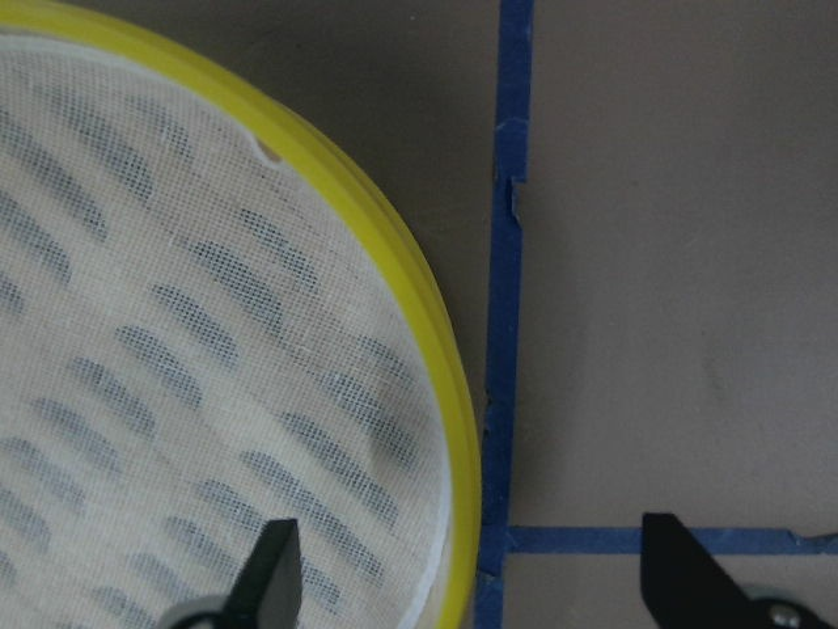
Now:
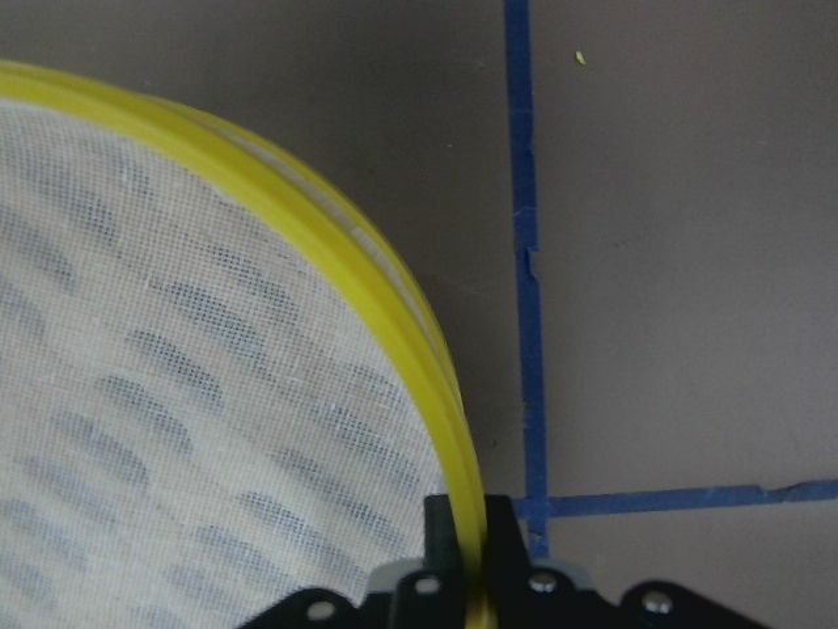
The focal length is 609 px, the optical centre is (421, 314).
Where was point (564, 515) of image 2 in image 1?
[529, 551]
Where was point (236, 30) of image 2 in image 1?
out of view
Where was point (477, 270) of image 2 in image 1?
[437, 203]
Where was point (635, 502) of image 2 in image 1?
[626, 541]
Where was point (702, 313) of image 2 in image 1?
[742, 292]
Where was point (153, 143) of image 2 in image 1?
moved
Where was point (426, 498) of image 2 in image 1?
moved
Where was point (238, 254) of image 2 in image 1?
moved
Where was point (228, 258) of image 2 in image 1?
moved
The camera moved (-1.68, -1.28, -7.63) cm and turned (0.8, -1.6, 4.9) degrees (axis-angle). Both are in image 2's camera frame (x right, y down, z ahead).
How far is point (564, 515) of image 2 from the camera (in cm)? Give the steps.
In image 1: (529, 551)
Lens distortion: small
Without the rotation = (529, 551) rotated by (-0.8, 1.6, -4.9) degrees = (568, 551)
Parallax in y = 551 - 515 = 36 px
Pixels from centre = 551 - 314 = 237 px
Depth = (focal length * move down - pixels from centre * move ahead) / parallax = (609 * (-1.28) - 237 * (-7.63)) / 36 = (-779.52 - (-1808.31)) / 36 = 1028.79 / 36 = 28.6 cm
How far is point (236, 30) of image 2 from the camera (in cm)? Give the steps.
In image 1: out of view, so can't triangulate
Estimated depth: about 24.5 cm
